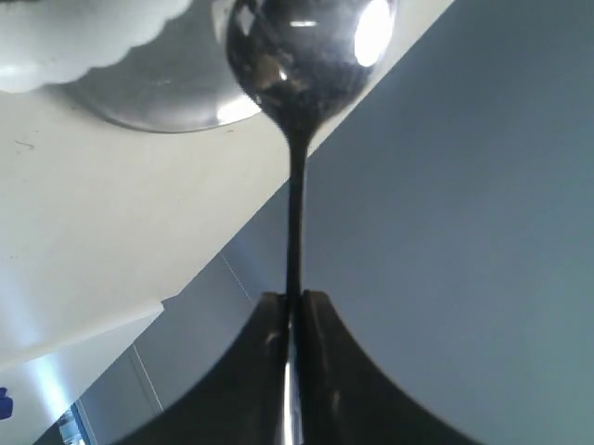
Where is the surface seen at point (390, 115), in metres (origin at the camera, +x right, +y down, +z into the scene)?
(0.169, -0.157, 0.818)

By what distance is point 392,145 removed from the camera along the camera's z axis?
82.4 cm

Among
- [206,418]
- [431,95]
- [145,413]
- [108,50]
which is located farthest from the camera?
[145,413]

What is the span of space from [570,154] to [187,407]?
2.417 ft

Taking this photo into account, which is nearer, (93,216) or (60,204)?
(60,204)

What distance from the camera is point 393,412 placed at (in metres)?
0.067

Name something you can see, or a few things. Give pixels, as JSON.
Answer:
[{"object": "spoon", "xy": [306, 57]}]

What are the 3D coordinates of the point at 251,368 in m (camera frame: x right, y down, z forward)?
(-0.008, 0.029, 0.080)

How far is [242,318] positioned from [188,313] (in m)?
0.202

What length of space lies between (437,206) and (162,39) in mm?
625

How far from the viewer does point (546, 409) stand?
747 millimetres

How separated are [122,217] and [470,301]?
23.69 inches

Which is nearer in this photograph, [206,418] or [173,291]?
[206,418]

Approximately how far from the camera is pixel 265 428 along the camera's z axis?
6.3 cm

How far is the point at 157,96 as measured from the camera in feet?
1.008

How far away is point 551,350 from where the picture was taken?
728mm

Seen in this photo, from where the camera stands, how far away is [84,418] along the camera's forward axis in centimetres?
170.8

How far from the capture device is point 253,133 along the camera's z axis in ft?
1.459
